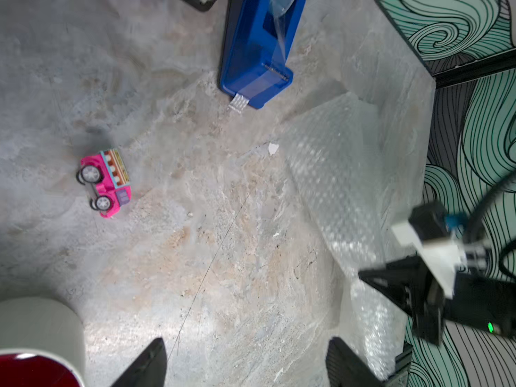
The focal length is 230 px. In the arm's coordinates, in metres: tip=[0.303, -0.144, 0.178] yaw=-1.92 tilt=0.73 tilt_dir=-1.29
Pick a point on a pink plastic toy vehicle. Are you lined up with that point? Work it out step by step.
Pink plastic toy vehicle: at (102, 174)
Going straight down, the gripper lands at: (148, 255)
Offset right in the image ≈ -0.038 m
Offset up in the image ≈ 0.071 m
Image right, in the arm's axes = (cos(yaw), sin(yaw)) = (cos(-1.92), sin(-1.92)) = (-0.342, -0.940)
Image up, in the arm's axes = (-sin(yaw), cos(yaw)) = (0.940, -0.342)
Move = offset right * image right + offset up * image up = -0.038 * (-0.342, -0.940) + 0.071 * (0.940, -0.342) = (0.080, 0.011) m
New position = tip + move = (0.303, -0.144) + (0.080, 0.011) = (0.383, -0.133) m
Length of the move = sqrt(0.080^2 + 0.011^2) = 0.081 m
Lined up (within 0.02 m)? 0.081 >= 0.02, so no
